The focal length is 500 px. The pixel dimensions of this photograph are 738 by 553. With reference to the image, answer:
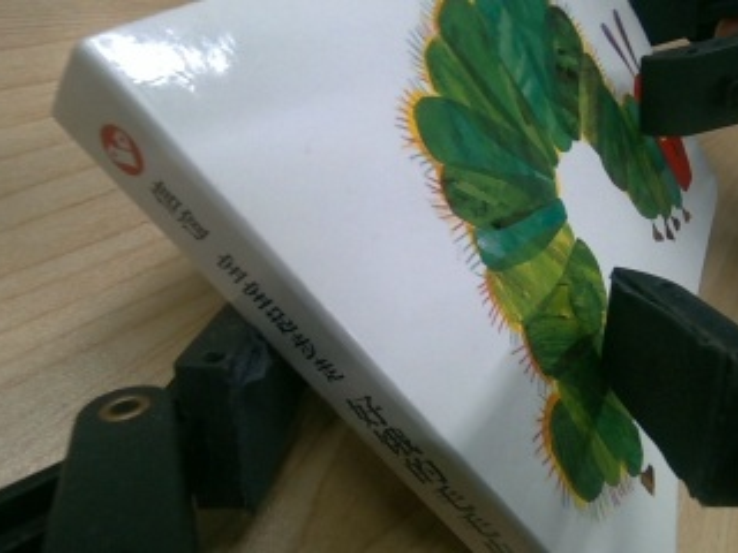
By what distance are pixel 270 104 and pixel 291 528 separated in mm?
72

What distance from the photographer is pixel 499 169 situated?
8.6 cm

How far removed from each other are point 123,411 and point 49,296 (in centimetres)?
4.6

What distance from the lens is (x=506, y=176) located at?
86 mm

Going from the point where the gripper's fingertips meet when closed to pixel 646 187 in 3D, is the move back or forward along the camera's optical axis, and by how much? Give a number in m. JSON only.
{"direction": "forward", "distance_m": 0.023}

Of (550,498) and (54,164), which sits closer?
(550,498)

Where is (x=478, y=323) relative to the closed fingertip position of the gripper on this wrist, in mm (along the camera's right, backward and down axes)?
(-2, 38, 1)

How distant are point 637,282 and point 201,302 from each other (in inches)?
3.34

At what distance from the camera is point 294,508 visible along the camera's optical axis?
3.65 inches

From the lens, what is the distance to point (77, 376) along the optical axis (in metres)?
0.091

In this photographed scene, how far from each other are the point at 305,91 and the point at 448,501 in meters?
0.060

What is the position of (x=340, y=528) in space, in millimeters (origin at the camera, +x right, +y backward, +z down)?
(-5, -94, 47)

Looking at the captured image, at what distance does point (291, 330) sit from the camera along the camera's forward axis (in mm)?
63

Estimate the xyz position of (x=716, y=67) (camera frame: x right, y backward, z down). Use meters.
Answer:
(0.086, -0.117, -0.052)

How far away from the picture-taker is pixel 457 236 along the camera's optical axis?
7.6 cm

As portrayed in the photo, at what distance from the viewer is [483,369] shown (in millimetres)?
71

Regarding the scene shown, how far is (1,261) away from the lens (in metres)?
0.097

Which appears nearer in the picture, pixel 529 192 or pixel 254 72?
pixel 254 72

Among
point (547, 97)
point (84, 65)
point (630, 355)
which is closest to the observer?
point (84, 65)

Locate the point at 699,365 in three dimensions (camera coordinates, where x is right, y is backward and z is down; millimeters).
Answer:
(45, -65, 12)

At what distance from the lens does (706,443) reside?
0.205 ft

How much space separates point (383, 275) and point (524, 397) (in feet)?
0.099

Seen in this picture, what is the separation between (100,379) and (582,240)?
0.094 meters

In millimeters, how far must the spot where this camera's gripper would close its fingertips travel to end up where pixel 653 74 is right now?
81

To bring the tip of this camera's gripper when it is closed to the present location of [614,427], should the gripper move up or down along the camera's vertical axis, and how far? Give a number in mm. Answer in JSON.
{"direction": "down", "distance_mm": 21}

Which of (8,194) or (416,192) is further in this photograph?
(8,194)

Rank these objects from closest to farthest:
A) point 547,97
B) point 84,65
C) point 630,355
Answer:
1. point 84,65
2. point 630,355
3. point 547,97
